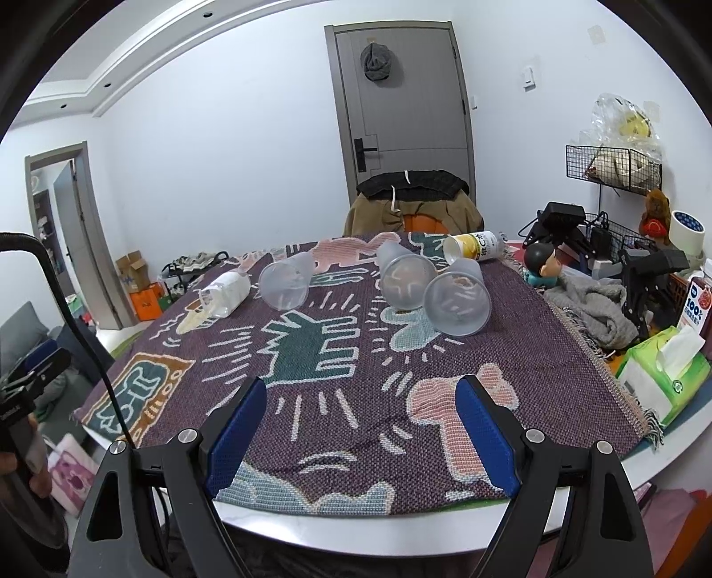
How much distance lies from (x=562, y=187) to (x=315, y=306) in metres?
0.96

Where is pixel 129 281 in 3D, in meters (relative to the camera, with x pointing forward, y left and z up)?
(2.001, 2.288, 0.244)

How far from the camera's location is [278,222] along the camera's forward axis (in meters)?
1.89

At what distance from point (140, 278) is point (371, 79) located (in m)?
2.61

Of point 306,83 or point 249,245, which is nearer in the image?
point 306,83

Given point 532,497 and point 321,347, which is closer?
point 532,497

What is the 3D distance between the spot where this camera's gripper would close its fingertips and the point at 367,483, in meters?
0.12

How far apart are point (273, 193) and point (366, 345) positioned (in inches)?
70.27

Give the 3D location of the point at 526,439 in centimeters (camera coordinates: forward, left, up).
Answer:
(6.5, -5.0, -4.0)

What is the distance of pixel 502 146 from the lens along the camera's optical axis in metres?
1.13

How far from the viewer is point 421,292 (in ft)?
1.32

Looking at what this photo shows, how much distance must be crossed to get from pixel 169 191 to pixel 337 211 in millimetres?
1479

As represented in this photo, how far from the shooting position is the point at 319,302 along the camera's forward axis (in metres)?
0.48

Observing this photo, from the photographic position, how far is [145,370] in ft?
1.12

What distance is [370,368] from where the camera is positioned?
12.26 inches

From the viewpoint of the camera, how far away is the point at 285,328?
0.41 meters

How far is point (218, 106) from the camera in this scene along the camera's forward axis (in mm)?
1427

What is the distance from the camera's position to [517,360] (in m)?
0.28

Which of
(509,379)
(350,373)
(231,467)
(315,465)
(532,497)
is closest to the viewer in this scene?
(532,497)

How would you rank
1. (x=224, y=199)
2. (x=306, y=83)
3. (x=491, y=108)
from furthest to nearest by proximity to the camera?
(x=224, y=199) → (x=306, y=83) → (x=491, y=108)

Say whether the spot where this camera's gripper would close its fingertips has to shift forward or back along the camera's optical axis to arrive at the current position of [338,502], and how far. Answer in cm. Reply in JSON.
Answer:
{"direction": "forward", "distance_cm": 4.4}

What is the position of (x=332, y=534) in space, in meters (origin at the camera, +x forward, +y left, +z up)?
(0.155, 0.021, -0.174)

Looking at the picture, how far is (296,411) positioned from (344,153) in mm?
1761

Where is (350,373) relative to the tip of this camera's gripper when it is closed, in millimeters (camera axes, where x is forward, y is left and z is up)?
(178, 13, -41)

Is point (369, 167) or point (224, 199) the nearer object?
point (369, 167)

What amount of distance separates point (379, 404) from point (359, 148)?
5.769 ft

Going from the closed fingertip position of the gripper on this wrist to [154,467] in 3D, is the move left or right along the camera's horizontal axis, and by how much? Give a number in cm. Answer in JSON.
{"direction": "left", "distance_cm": 6.1}
